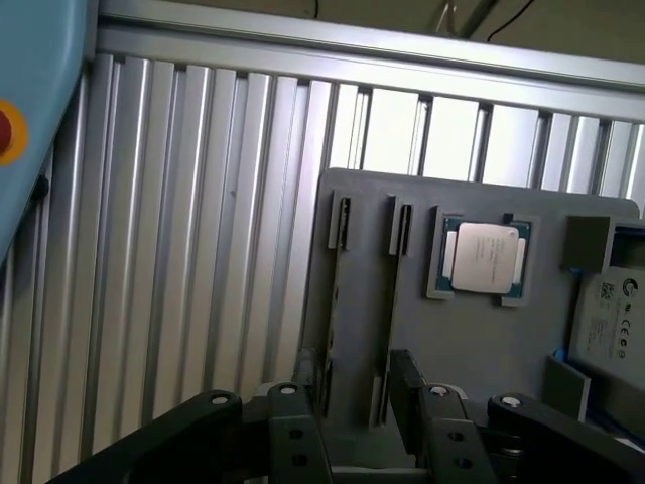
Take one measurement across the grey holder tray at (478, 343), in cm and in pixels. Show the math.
Real size ≈ 17.1 cm
Edges: (306, 313), (565, 341)
Size in the image = √((565 − 306)² + (341 − 313)²) = 261 px
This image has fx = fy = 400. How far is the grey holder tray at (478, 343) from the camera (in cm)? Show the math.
Distance from the camera = focal length × real size ÷ size in the image = 400 × 17.1 ÷ 261 = 26.2 cm
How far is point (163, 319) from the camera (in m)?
0.264
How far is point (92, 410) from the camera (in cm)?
27.1
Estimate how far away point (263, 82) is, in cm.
25.4
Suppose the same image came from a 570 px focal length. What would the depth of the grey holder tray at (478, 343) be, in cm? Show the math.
Distance from the camera = focal length × real size ÷ size in the image = 570 × 17.1 ÷ 261 = 37.3 cm
